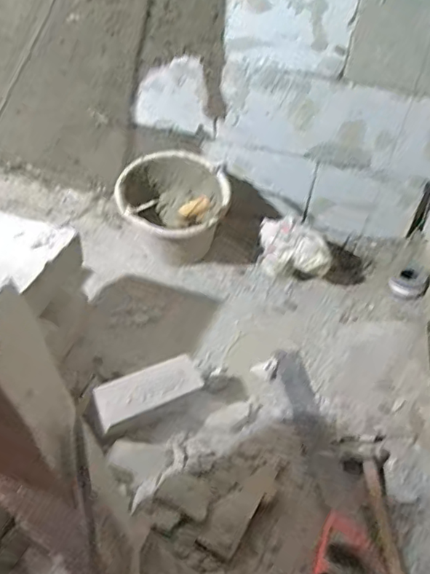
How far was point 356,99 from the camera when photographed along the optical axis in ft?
4.213

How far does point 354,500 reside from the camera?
967 millimetres

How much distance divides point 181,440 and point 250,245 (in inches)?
26.59

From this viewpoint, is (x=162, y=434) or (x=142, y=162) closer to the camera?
(x=162, y=434)

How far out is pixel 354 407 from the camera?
1.119m

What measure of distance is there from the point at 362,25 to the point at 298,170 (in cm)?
37.2

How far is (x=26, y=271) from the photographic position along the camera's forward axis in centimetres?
91.9

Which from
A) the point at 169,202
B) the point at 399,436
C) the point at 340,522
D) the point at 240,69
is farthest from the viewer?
the point at 169,202

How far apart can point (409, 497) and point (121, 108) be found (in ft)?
3.698

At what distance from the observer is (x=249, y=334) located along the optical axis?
4.182ft

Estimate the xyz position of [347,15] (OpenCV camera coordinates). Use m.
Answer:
(0.278, -0.570, 1.163)

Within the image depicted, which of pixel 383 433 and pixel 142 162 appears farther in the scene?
pixel 142 162

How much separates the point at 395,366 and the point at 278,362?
25.0 cm

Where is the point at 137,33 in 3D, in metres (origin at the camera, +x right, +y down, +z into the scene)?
(-0.185, -0.596, 1.288)

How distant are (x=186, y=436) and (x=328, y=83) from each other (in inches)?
33.70

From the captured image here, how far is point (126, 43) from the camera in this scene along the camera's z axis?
131.4cm

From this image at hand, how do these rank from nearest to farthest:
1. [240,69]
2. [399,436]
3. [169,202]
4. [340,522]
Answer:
[340,522], [399,436], [240,69], [169,202]

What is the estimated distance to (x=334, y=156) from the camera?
1386 mm

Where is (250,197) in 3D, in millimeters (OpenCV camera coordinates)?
(98, -248, 1512)

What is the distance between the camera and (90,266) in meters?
1.398

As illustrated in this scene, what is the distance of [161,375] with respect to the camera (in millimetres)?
1006

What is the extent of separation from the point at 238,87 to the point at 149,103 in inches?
9.33

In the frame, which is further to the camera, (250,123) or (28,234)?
(250,123)
